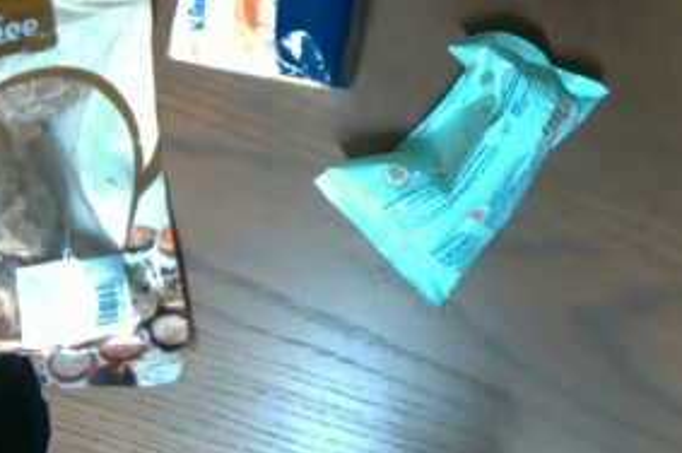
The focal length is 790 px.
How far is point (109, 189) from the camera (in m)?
0.39
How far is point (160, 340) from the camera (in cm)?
38.3
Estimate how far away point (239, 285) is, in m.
0.39
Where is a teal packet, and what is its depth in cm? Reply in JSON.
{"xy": [432, 196], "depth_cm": 34.0}
